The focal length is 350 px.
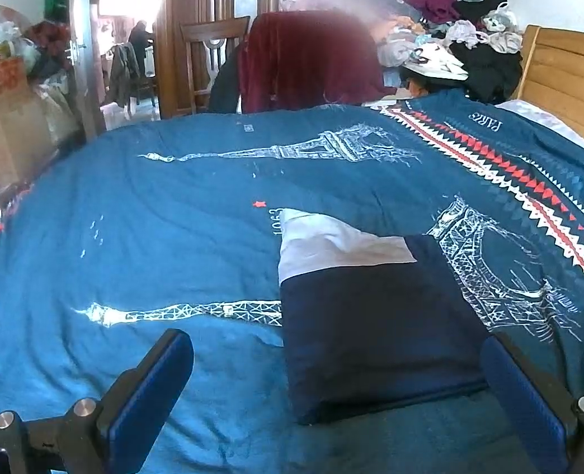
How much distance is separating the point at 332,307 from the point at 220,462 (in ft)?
0.813

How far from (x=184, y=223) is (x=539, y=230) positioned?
720mm

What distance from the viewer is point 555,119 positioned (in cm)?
101.1

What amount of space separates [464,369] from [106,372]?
461 mm

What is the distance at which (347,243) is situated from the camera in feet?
1.867

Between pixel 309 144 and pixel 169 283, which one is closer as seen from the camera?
pixel 169 283

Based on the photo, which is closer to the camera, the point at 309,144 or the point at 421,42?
the point at 309,144

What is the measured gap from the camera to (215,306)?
49.2cm

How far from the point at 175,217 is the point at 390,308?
0.458 m

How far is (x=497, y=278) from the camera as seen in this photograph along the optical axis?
1.597ft

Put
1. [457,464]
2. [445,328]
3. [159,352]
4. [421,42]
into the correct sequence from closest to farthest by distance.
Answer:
[159,352] → [457,464] → [445,328] → [421,42]

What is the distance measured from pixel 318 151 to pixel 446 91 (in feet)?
2.882

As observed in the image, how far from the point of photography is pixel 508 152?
84.2 cm

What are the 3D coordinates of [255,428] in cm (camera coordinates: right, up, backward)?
(-4.7, -21.3, -34.1)

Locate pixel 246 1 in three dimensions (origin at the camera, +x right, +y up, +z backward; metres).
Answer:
(-0.326, 1.432, -1.740)

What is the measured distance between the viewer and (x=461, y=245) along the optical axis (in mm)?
561

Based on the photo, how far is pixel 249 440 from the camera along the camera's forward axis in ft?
1.082

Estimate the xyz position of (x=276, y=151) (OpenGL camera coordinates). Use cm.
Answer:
(-4.7, 24.5, -96.3)

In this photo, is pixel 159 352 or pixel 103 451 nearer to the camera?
pixel 103 451

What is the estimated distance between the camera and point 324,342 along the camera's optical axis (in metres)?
0.409

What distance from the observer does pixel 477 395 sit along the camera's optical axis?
1.092 ft

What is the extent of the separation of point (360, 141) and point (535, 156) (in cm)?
53.0

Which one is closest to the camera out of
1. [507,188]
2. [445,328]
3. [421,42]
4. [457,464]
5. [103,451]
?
[103,451]
